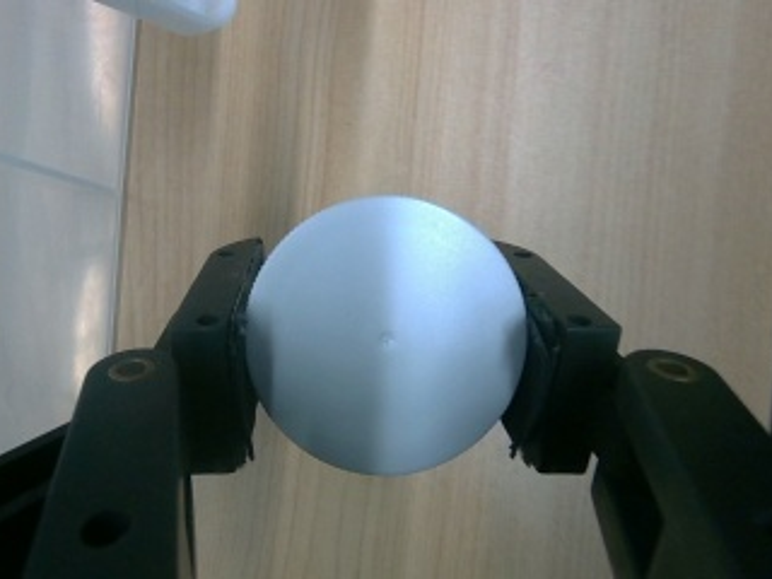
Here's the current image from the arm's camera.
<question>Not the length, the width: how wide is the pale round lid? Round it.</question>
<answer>5 cm</answer>
